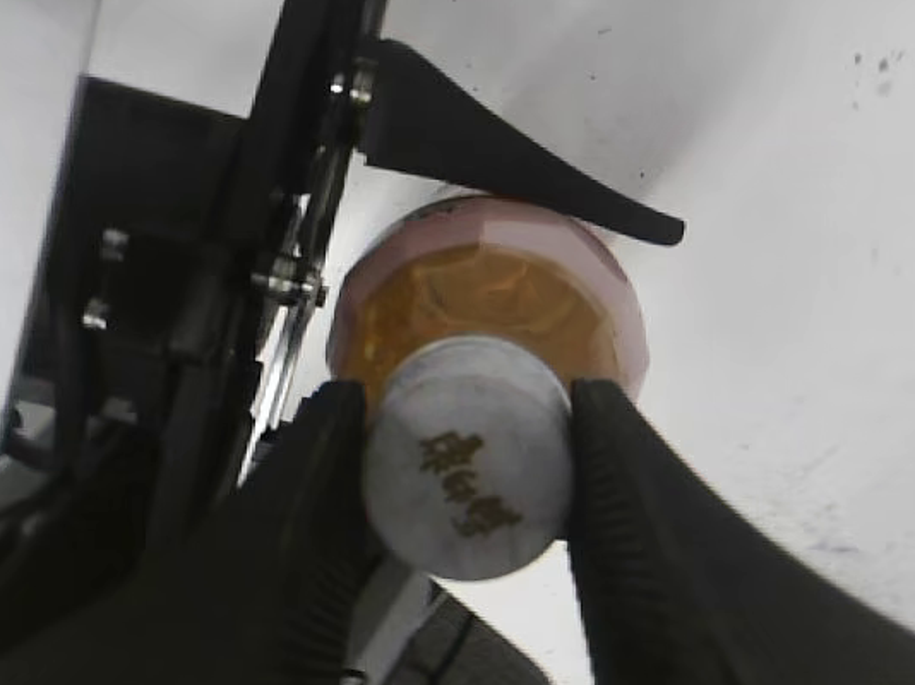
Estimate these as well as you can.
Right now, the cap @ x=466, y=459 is 16mm from the gripper tips.
